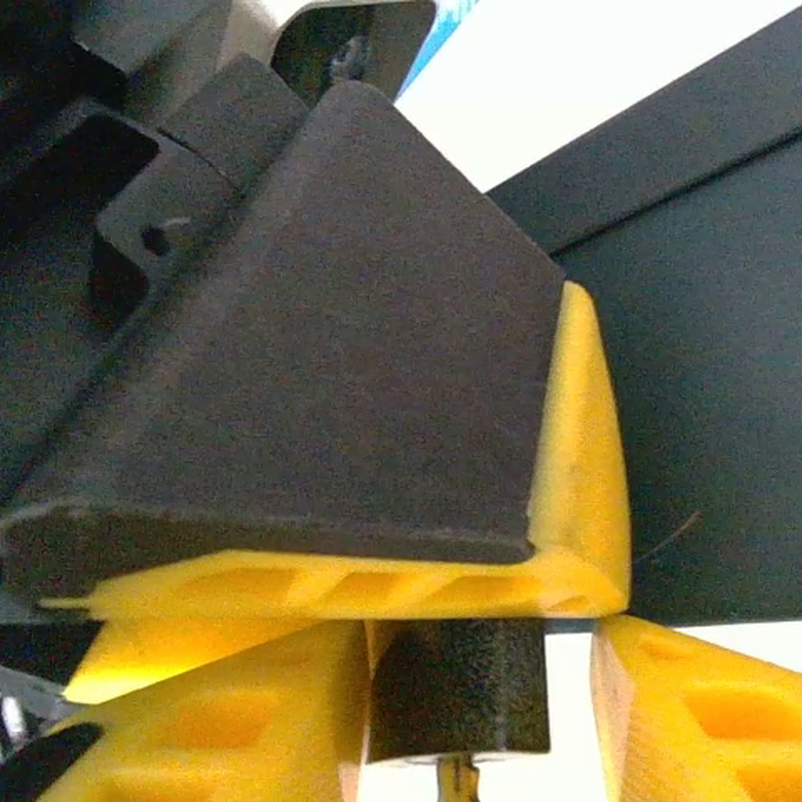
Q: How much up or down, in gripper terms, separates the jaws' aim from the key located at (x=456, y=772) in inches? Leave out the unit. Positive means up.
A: -0.4
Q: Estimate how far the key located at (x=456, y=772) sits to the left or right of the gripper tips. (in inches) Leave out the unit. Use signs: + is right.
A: -0.1
